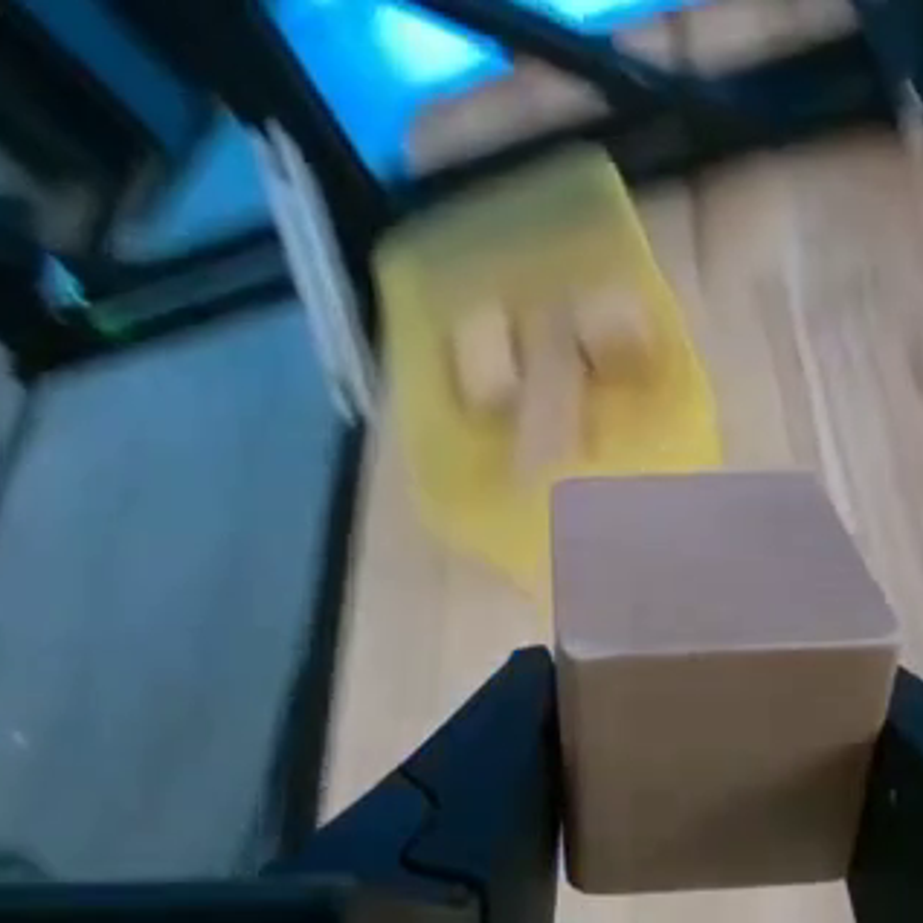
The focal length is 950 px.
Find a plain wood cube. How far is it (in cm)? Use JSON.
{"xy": [729, 657], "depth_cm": 8.1}
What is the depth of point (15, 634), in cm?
180.1
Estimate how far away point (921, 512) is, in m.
0.38
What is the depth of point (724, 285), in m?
0.48
